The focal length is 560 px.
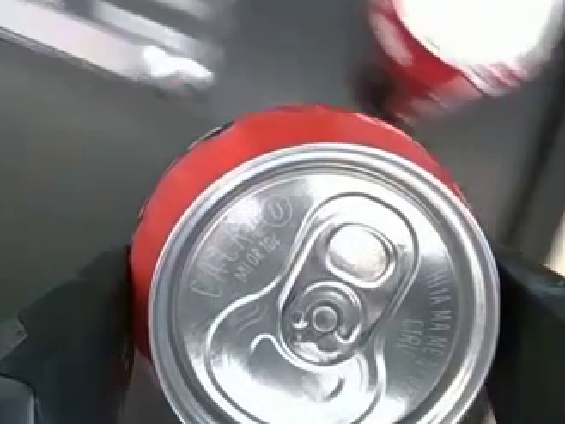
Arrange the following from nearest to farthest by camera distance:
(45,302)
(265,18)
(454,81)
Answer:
1. (45,302)
2. (454,81)
3. (265,18)

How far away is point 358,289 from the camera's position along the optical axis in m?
0.09

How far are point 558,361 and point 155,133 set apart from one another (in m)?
0.28

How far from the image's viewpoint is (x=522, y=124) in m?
0.32

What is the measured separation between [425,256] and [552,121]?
0.27 meters

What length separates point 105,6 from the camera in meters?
0.32

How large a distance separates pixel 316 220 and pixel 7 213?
11.55 inches

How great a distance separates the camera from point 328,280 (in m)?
0.08

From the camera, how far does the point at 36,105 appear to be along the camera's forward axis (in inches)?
12.55

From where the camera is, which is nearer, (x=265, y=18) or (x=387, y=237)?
(x=387, y=237)

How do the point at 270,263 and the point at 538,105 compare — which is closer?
the point at 270,263

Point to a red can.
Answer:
(315, 316)

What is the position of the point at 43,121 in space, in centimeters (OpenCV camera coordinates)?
(-14.4, -5.5, 31.9)

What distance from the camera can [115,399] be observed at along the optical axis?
87 mm

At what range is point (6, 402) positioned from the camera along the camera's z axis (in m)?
0.05

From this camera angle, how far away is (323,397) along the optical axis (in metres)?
0.09

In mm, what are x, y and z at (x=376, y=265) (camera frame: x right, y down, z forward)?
(14, 8, 85)

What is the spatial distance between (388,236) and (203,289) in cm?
2.9
